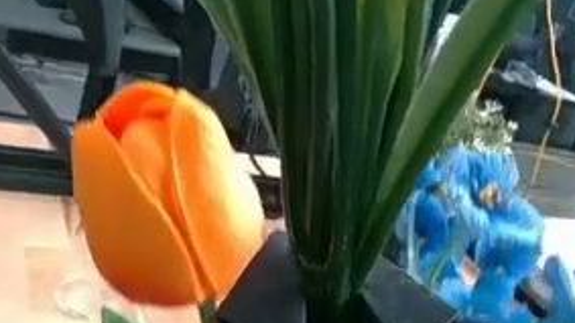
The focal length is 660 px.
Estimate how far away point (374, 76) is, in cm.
8.2
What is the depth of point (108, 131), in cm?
12.1
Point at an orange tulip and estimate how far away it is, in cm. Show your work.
Location: (165, 216)
Edges: (134, 84), (197, 305)
Span in pixels = √((197 - 134)² + (305 - 84)²) = 230 px
Real span ≈ 4.4 cm
Depth = focal length · real span / span in pixels = 660 · 4.4 / 230 = 12.6 cm
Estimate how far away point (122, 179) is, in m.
0.119
